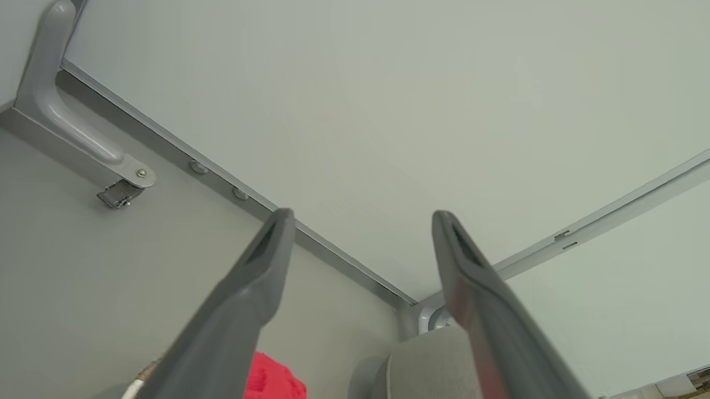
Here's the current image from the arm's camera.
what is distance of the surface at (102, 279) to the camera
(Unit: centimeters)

49.1

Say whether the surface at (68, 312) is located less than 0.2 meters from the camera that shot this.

no

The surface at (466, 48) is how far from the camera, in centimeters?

54.2

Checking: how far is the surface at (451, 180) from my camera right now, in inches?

27.6

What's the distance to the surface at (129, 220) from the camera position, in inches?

22.6

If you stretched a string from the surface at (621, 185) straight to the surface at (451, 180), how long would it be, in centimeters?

36.0

